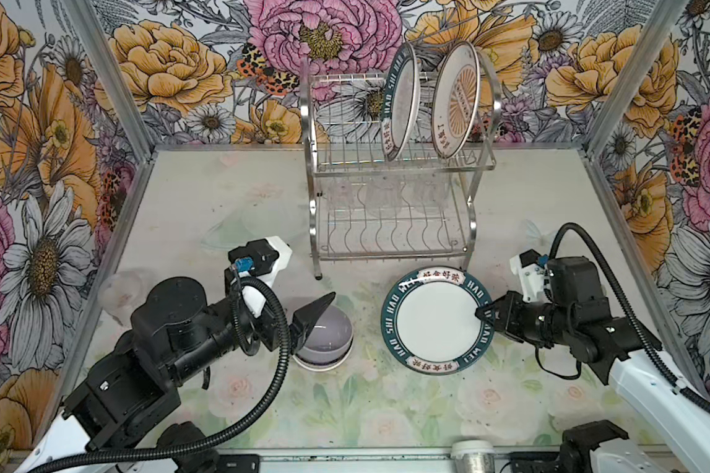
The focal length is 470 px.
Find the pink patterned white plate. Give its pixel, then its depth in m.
(453, 116), 0.858 m
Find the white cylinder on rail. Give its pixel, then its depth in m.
(476, 471), 0.722 m
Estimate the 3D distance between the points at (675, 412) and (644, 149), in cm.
75.5
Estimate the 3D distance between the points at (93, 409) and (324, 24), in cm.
82.7
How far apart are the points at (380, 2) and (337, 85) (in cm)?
23.1
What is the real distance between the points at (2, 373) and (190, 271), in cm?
35.8
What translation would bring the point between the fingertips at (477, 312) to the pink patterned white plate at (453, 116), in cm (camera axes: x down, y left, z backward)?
-34.9, 3.5, -3.3
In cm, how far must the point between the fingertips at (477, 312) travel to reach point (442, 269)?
10.1
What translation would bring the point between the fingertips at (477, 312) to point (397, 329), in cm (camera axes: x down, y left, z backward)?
3.5, 13.8, -1.9
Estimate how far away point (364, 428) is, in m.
0.804
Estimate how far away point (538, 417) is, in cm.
81.9
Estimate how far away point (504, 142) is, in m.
1.303
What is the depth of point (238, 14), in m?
1.007
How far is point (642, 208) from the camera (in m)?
1.088
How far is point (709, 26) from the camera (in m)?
0.891
